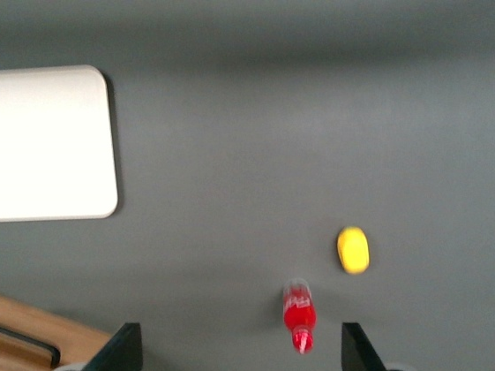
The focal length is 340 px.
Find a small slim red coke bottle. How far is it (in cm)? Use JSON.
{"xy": [298, 315], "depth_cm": 51.4}
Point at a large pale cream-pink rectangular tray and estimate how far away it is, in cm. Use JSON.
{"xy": [39, 146], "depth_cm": 62.5}
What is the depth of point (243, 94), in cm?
59.9
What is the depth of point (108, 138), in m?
0.62
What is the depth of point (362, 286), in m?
0.64
